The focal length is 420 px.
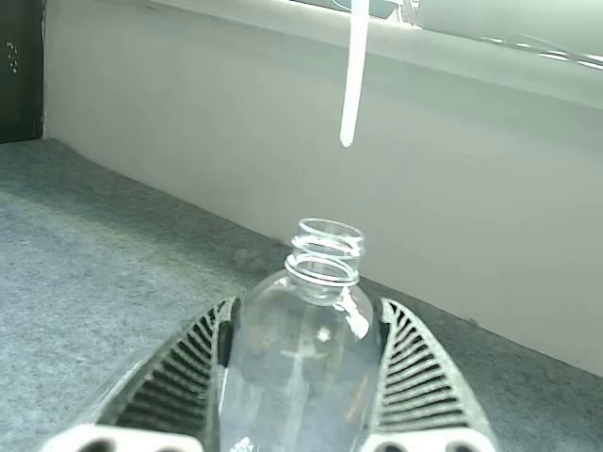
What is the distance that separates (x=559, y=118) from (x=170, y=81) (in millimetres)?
452

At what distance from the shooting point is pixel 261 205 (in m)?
0.545

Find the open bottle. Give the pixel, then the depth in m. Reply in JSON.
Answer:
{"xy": [301, 348], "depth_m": 0.106}

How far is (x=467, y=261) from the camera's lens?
1.494ft

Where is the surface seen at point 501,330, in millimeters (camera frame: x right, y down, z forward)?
(202, 111, 456)

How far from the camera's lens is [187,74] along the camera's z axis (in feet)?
1.774

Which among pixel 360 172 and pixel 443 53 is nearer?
pixel 443 53

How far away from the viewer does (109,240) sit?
1.466 feet

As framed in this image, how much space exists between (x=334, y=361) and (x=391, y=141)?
0.383m

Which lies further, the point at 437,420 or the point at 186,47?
the point at 186,47

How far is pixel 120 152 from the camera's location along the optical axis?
0.623 m

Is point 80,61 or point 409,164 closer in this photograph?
point 409,164

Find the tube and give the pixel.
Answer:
(356,67)

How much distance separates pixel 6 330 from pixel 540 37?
485 mm

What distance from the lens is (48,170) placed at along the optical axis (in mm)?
576

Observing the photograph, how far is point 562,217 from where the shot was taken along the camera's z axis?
0.408m

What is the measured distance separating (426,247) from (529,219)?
0.106 m

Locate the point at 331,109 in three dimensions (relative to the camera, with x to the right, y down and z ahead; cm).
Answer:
(2.1, -13.1, 47.6)

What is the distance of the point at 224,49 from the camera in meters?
0.510
